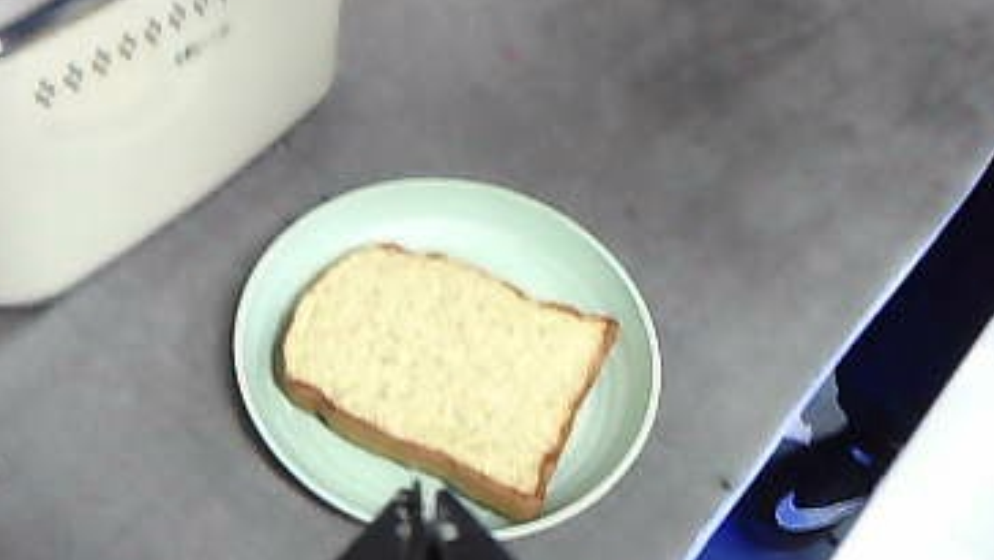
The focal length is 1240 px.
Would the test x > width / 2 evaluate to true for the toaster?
no
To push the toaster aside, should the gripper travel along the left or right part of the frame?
left
